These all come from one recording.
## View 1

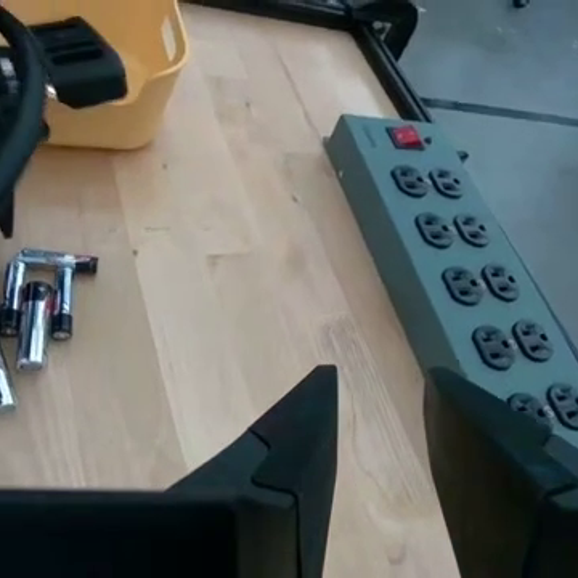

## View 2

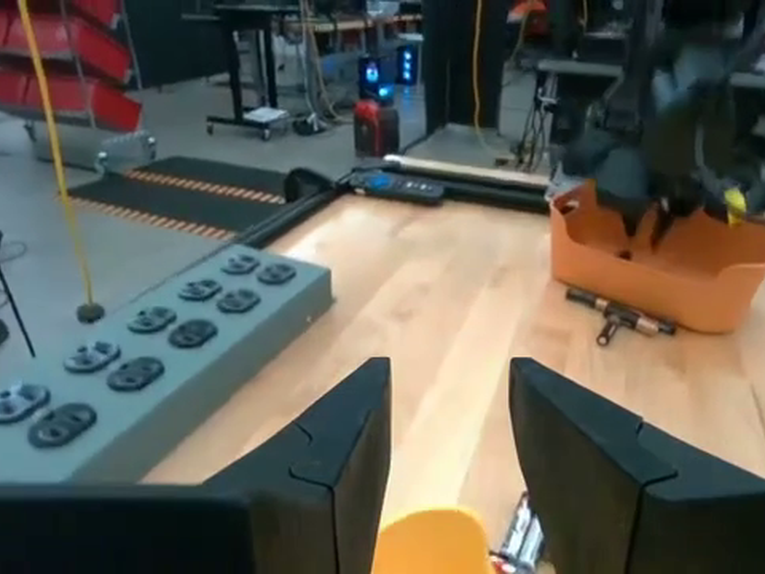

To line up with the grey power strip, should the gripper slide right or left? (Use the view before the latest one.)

right

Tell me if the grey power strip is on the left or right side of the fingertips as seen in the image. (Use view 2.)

left

